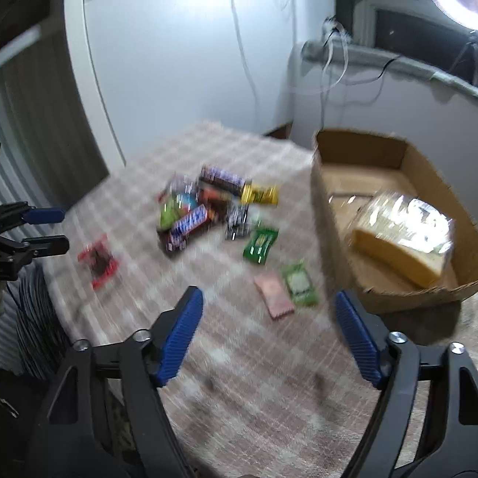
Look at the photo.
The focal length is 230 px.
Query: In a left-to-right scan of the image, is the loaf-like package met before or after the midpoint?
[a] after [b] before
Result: a
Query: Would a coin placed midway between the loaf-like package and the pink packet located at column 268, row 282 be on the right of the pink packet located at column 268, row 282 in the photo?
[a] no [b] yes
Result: b
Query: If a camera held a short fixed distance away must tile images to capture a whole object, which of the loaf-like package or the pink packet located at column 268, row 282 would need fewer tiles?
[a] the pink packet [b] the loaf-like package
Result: a
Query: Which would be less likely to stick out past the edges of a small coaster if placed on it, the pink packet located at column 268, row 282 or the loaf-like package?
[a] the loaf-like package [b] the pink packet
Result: b
